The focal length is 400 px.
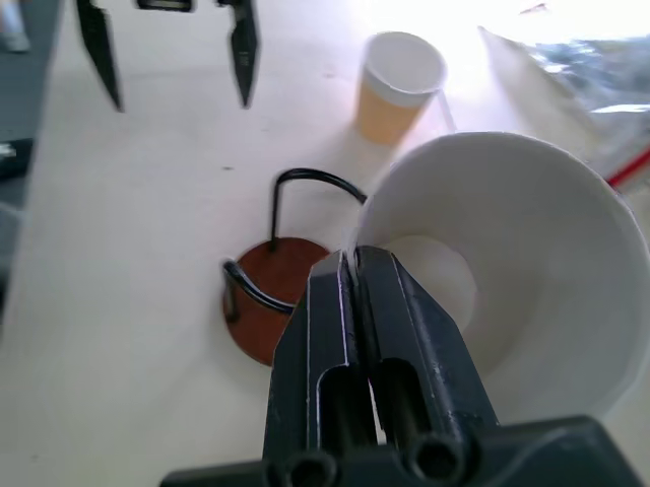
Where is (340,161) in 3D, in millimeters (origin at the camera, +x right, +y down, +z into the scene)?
(20, -79, 389)

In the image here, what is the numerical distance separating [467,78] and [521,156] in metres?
0.441

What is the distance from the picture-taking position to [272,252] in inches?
12.47

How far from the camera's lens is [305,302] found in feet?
0.242

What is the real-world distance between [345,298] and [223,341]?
0.767 ft

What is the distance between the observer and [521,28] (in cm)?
50.9

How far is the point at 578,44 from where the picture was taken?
47.0 cm

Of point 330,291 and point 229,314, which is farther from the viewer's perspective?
point 229,314

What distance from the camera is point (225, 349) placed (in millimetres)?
284

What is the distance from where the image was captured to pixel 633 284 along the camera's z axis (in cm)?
9.2

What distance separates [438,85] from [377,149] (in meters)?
0.092

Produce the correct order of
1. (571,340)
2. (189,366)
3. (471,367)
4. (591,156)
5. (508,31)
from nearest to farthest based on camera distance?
(471,367) < (571,340) < (189,366) < (591,156) < (508,31)

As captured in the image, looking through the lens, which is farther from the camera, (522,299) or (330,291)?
(522,299)

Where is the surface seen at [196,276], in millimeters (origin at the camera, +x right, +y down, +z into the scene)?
(-93, 25, 303)

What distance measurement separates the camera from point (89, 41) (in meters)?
0.249

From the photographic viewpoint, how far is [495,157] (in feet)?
0.337

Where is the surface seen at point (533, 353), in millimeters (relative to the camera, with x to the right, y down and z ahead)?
(62, 32, 116)

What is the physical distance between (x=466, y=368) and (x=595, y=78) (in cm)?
51.2

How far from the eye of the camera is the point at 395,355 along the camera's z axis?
0.200ft

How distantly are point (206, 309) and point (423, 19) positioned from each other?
478mm

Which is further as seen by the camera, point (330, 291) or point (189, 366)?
point (189, 366)

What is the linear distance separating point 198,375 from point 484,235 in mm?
216

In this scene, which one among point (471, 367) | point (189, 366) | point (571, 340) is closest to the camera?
point (471, 367)
